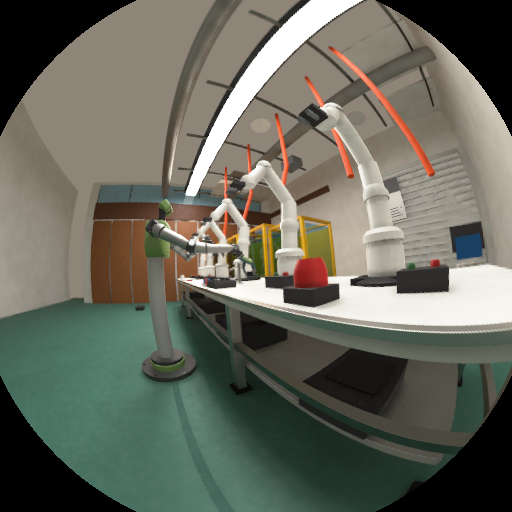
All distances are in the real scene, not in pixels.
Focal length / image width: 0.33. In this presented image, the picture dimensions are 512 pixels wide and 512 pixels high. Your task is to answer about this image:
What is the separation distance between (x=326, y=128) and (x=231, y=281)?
1084 mm

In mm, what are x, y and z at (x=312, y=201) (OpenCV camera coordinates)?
(1879, -1813, 5253)

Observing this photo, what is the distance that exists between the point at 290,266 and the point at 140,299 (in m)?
5.220

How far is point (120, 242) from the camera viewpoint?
4.243 m

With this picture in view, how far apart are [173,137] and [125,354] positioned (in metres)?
3.727

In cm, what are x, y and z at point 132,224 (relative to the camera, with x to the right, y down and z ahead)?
(-410.4, -104.7, 455.6)

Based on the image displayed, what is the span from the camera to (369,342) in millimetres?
219

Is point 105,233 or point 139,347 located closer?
point 139,347

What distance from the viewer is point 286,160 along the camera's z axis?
229.8cm

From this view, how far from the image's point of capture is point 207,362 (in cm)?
138.4

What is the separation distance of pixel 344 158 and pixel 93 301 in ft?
22.464

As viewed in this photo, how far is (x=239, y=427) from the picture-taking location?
1.939 ft

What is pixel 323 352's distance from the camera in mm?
1002

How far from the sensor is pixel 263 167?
4.089ft

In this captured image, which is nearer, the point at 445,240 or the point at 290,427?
the point at 290,427

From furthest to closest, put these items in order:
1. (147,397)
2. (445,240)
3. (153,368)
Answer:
1. (445,240)
2. (153,368)
3. (147,397)

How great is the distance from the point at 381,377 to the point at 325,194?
5238 millimetres

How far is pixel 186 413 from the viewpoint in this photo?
2.174 ft

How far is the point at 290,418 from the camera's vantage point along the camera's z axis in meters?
0.642

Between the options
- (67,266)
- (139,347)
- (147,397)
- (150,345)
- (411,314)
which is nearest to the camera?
(411,314)

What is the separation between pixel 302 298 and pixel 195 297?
3.639m

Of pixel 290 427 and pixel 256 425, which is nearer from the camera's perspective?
pixel 290 427

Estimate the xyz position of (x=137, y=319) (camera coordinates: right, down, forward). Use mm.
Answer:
(-2356, 1262, 2648)
